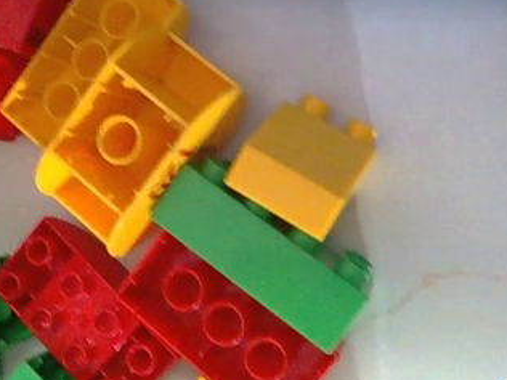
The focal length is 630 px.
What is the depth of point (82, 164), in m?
0.177
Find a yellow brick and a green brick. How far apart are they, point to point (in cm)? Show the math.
Yellow brick: pixel (302, 167), depth: about 17.2 cm
Green brick: pixel (312, 287), depth: about 16.9 cm
Difference across the image: about 3.2 cm
Depth difference = 17.2 - 16.9 = 0.3 cm
Straight-line distance = sqrt(difference across the image^2 + depth difference^2) = sqrt(3.2^2 + 0.3^2) = 3.2 cm
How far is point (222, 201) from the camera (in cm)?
17.5
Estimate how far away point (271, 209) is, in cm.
17.2
